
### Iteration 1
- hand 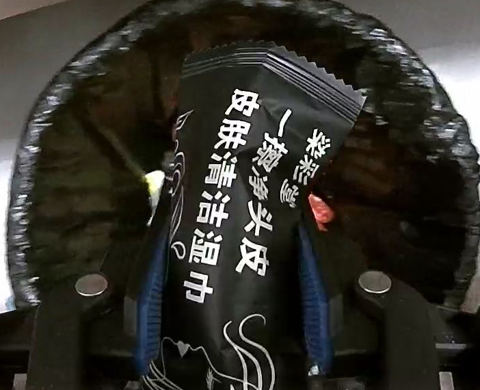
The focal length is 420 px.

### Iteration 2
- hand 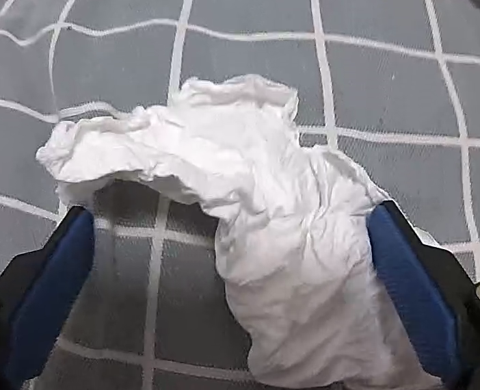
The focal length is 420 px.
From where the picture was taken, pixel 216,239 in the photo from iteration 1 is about 9 cm away.
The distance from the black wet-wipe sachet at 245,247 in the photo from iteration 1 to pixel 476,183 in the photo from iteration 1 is 20 cm.
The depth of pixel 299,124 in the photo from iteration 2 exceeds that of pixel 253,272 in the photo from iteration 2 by 3 cm.
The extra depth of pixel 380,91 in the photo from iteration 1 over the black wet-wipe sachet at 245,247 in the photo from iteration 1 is 15 cm.
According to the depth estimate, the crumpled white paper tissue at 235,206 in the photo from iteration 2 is 10 cm from the camera.
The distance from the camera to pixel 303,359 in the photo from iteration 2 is 10 cm.
